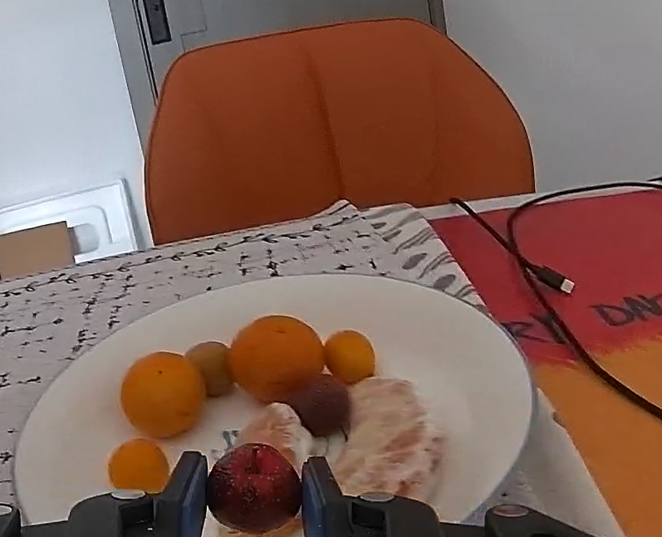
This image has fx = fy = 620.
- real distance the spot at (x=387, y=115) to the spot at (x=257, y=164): 183 millimeters
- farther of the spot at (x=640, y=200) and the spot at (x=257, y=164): the spot at (x=257, y=164)
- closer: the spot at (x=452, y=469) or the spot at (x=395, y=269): the spot at (x=452, y=469)
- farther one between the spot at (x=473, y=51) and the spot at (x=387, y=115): the spot at (x=473, y=51)
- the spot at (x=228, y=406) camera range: 283 millimeters
